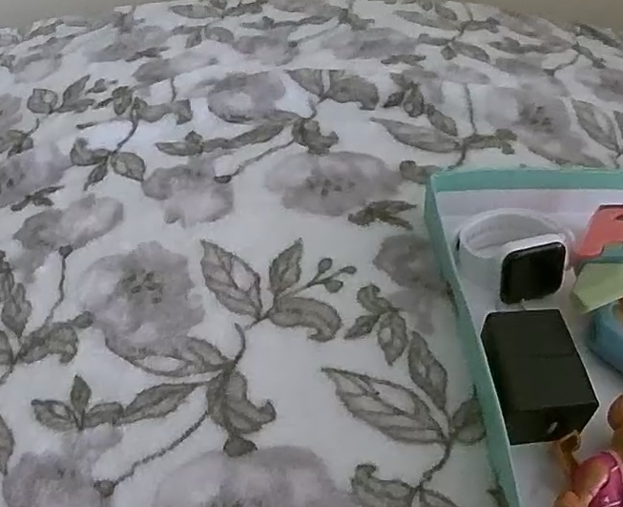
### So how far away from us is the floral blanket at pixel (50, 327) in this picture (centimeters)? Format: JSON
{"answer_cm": 28.0}

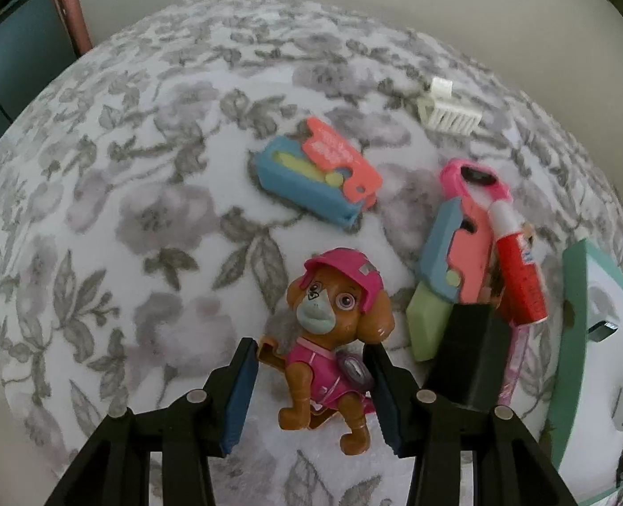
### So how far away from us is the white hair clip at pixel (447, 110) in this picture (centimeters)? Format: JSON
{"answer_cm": 18.2}

